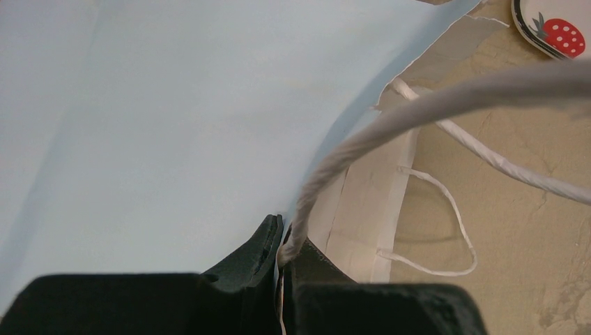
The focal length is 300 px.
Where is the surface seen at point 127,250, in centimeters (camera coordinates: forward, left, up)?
(28.0, 16.2, -7.4)

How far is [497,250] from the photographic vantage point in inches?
11.70

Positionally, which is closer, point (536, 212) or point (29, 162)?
point (29, 162)

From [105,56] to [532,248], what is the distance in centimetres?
46.1

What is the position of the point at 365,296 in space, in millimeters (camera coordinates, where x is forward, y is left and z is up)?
(33, -7, -14)

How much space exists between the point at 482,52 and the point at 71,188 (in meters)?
0.428

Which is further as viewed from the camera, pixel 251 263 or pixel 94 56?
pixel 94 56

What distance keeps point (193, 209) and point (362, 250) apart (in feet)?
0.543

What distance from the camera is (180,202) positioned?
0.285 m

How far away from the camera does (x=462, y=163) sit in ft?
0.980

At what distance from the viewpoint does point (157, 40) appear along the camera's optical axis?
28.5 cm

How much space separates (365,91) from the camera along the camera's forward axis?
0.290 metres

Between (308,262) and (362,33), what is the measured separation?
0.276 m

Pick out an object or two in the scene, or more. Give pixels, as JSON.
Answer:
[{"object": "white cord handle", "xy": [390, 118]}]

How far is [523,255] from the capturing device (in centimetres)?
29.9

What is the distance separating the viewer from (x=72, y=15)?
11.02 inches

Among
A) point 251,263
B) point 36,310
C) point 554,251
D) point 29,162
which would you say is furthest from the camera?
point 554,251

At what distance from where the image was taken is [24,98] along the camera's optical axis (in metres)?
0.276
